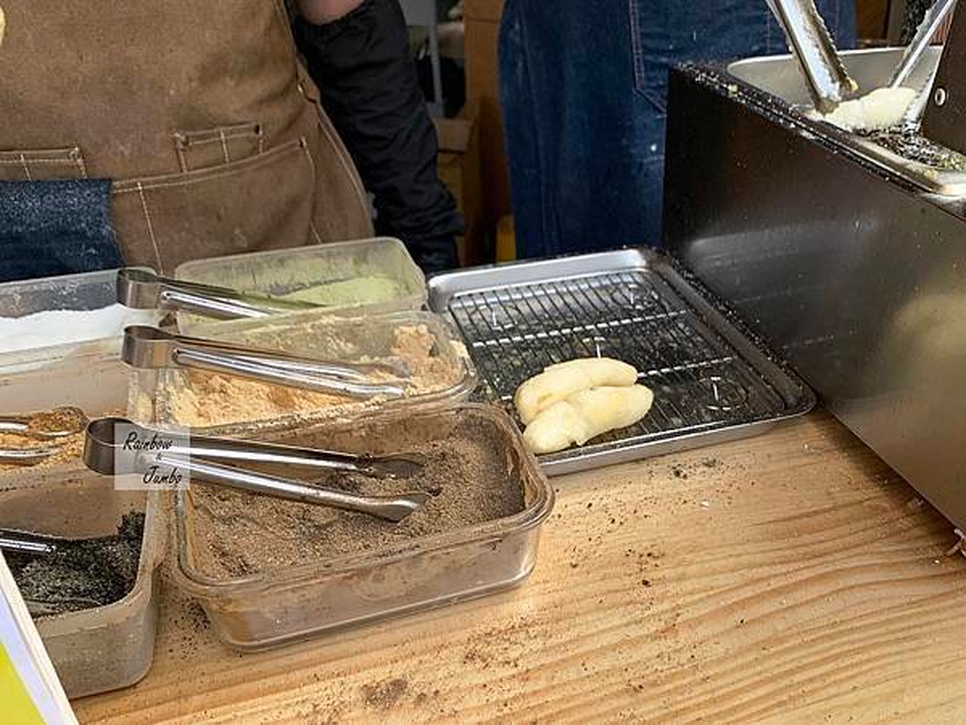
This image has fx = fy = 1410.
Question: What depth would a depth sensor at the camera report for the brown powder in tray @ (343, 534) (millimetres)? Roughly is fine.
Answer: Roughly 852 mm from the viewpoint.

Question: Could you estimate how far the apron pocket @ (218, 210) is from the camera (millimetres)? Roughly is fine.
Answer: Around 1323 mm.

Question: How long is the brown powder in tray @ (343, 534) (millimetres)? Roughly is fine.
Answer: Somewhere around 201 mm.

